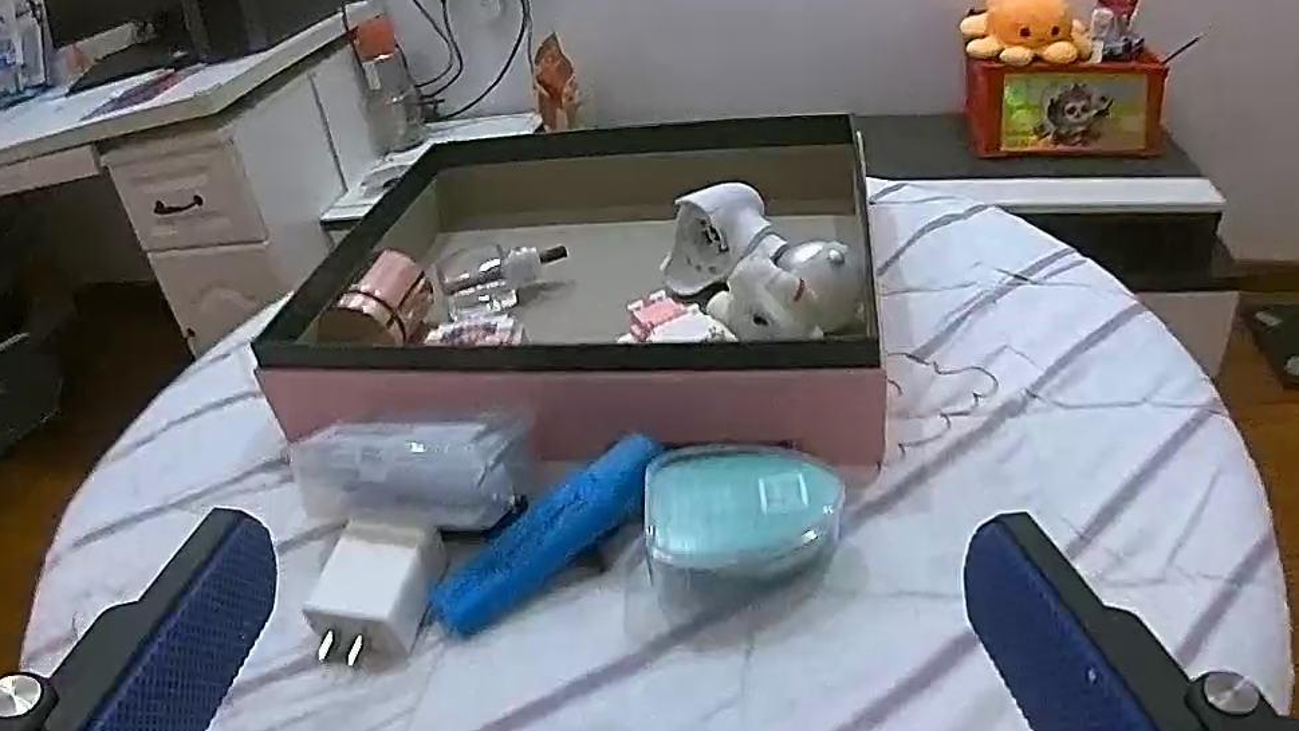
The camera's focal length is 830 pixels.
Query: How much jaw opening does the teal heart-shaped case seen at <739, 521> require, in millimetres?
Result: About 69 millimetres.
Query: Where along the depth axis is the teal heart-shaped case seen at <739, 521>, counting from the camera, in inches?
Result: Close to 10.6 inches.
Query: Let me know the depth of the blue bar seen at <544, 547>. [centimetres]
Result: Somewhere near 28.6 centimetres.
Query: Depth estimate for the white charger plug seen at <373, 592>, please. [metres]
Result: The white charger plug seen at <373, 592> sits about 0.274 metres away.
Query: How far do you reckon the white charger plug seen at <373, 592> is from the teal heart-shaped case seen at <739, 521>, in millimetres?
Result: Just about 132 millimetres.
